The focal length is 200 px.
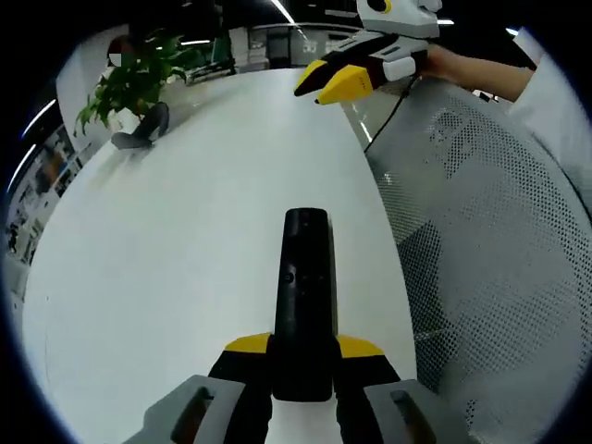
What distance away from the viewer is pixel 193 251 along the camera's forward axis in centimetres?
16.2

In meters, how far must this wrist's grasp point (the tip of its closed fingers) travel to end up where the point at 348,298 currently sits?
0.04

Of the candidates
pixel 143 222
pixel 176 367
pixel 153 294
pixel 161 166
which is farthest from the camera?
pixel 161 166

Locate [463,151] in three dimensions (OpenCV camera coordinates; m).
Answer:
(0.169, -0.096, 0.144)

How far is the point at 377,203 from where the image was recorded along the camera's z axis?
0.652ft

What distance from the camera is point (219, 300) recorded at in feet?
0.45

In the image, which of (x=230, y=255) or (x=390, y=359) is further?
(x=230, y=255)

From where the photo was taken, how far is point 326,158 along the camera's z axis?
24.5 cm

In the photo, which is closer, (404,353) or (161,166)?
(404,353)

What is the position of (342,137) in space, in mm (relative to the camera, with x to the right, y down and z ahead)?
(58, -168, 286)

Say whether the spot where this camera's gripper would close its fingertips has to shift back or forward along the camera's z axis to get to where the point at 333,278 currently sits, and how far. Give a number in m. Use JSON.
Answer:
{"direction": "forward", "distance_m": 0.027}

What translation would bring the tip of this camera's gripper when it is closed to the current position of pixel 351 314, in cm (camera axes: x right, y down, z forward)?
(3.5, 0.5, 1.0)

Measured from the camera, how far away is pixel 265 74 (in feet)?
2.62

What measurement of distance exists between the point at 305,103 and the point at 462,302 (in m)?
0.50

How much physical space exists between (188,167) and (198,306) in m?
0.22

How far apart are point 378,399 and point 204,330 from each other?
0.13 meters

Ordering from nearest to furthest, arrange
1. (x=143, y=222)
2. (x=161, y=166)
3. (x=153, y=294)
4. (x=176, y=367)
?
(x=176, y=367)
(x=153, y=294)
(x=143, y=222)
(x=161, y=166)

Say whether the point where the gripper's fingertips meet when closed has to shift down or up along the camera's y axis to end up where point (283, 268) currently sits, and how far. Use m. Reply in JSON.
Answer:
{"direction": "up", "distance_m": 0.030}

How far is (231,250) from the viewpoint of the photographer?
0.538 feet

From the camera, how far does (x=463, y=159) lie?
14.7cm

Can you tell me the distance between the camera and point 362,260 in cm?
16.0

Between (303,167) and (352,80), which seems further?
(303,167)

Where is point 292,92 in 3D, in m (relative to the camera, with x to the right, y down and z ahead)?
(-0.044, -0.445, 0.469)

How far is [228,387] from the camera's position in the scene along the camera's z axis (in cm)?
5.2

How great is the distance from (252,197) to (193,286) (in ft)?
0.36

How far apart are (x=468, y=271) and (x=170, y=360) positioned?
11.12 inches

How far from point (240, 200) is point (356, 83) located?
161 millimetres
